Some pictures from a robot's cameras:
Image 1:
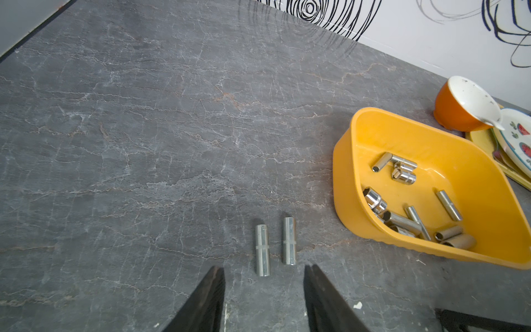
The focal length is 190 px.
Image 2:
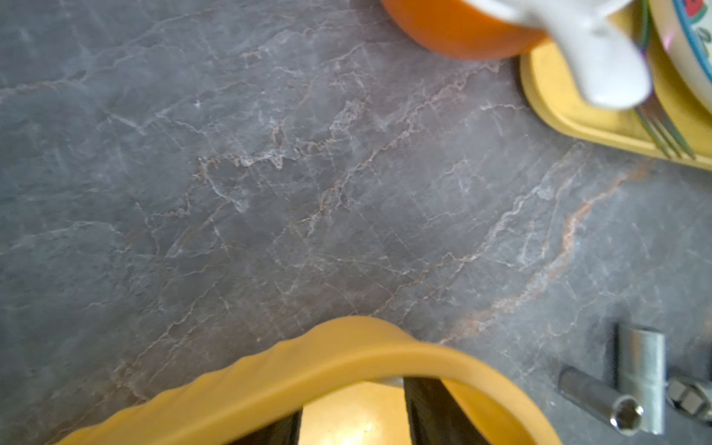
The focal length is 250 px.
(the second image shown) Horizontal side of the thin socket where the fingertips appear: left
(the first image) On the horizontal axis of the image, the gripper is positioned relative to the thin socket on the left.
